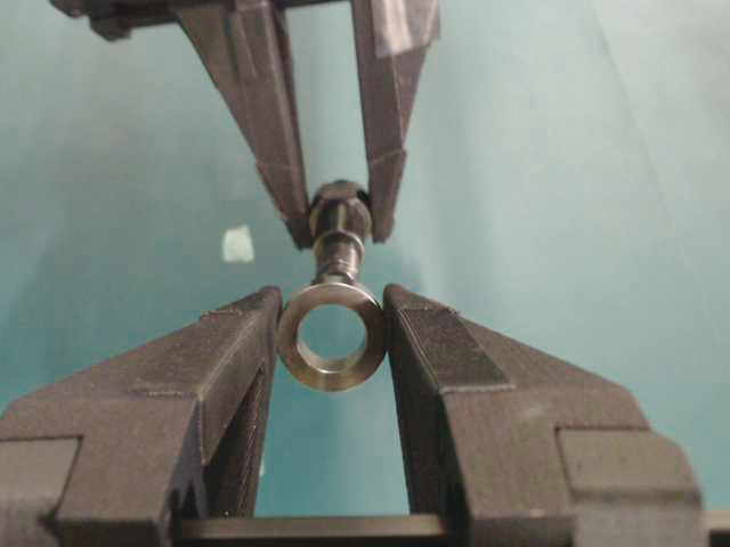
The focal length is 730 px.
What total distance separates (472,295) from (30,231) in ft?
0.578

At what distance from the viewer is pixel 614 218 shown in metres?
0.297

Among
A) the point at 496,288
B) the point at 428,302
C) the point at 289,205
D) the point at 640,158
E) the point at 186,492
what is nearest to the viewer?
the point at 186,492

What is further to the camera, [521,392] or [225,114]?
[225,114]

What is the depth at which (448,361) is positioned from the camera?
0.109 metres

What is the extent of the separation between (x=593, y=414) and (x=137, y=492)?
5.2cm

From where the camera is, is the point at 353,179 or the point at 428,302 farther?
the point at 353,179

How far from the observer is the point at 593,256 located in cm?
28.8

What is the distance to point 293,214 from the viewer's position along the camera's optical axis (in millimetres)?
188

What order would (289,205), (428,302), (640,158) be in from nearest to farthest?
(428,302), (289,205), (640,158)

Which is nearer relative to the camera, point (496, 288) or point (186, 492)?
point (186, 492)

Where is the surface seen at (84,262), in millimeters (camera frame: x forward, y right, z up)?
(281, -103, 2)

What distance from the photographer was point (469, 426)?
0.087m

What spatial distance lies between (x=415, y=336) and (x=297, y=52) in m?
0.243

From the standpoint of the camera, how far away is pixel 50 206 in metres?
0.293

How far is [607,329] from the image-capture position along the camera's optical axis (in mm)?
273

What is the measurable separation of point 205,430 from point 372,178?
4.07 inches

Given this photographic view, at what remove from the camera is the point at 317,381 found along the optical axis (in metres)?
0.153

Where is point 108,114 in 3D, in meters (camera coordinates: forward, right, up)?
(0.318, -0.106, 0.068)

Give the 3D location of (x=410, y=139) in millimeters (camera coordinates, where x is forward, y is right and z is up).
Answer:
(315, 25, 56)

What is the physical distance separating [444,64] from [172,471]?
0.957 feet

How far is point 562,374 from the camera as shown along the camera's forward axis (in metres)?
0.102

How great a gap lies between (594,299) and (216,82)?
17.1 centimetres
